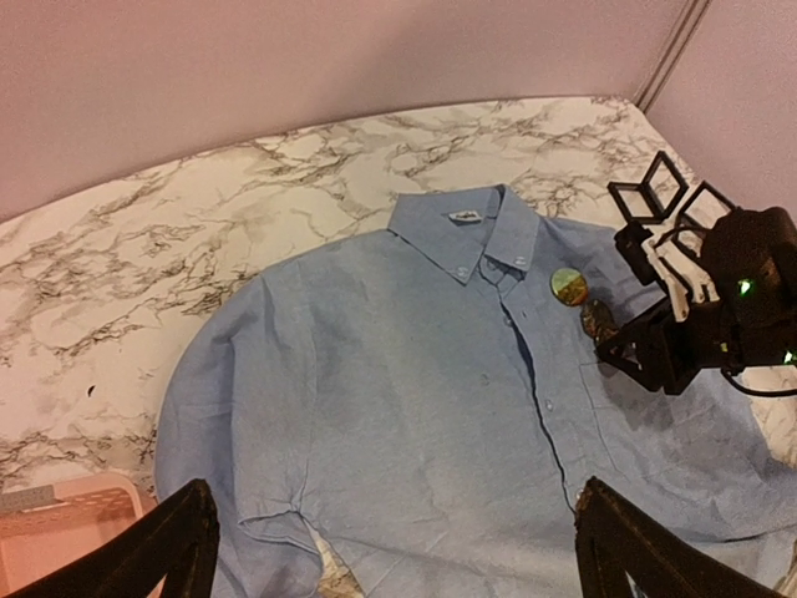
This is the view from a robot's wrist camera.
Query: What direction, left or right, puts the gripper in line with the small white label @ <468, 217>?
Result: Right
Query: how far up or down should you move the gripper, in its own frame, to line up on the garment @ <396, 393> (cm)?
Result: Down: 13.5 cm
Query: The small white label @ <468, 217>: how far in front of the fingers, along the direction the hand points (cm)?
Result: 38.7 cm
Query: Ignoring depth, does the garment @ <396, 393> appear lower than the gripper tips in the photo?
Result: No
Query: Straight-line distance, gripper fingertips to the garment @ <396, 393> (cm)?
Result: 25.9 cm
